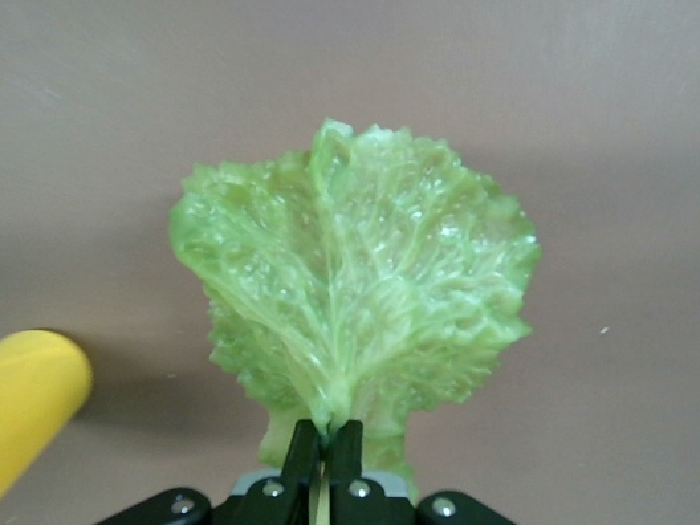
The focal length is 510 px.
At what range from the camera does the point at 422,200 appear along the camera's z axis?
0.156 m

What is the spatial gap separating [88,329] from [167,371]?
0.043 m

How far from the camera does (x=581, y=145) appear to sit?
0.233 meters

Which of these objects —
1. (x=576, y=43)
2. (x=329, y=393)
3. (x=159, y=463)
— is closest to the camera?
(x=329, y=393)

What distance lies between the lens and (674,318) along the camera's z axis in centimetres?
25.7

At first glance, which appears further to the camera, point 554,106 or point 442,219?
point 554,106

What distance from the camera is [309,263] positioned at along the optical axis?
0.153 metres

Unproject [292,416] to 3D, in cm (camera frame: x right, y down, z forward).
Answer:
(-1.8, 4.8, 16.0)

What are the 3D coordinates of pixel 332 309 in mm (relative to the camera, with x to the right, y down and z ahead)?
(-5, 14, 150)

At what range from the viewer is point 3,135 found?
22.7 cm

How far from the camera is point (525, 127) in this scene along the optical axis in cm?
23.1

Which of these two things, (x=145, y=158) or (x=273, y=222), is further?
(x=145, y=158)

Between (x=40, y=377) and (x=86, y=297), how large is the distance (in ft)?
0.138

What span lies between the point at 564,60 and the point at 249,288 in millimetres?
174

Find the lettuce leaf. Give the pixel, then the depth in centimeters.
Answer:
(355,284), 15.2 centimeters

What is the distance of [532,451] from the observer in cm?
27.7

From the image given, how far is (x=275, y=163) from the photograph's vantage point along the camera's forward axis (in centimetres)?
15.9

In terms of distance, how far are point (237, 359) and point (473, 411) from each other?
152mm
